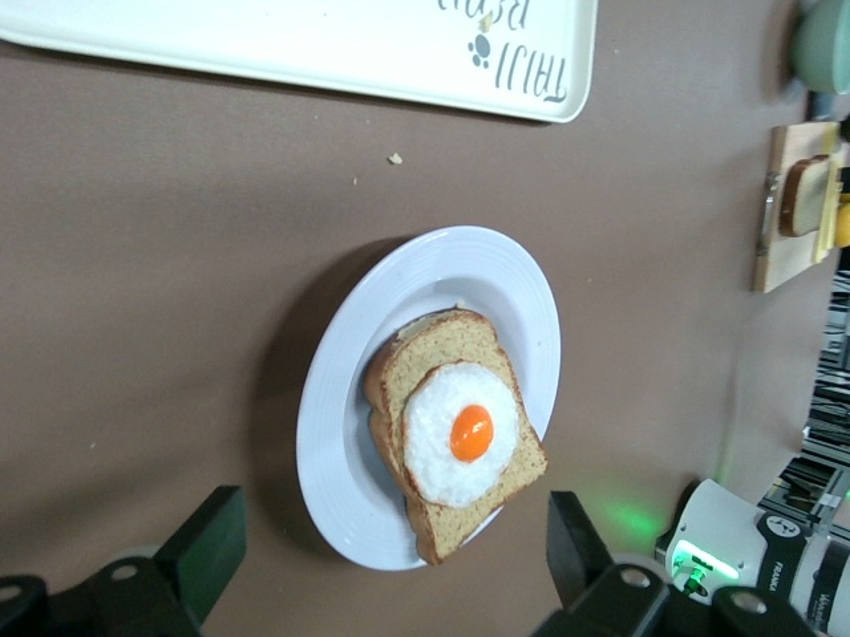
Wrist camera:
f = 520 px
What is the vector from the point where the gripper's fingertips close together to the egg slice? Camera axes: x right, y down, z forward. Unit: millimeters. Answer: [30, -9, 151]
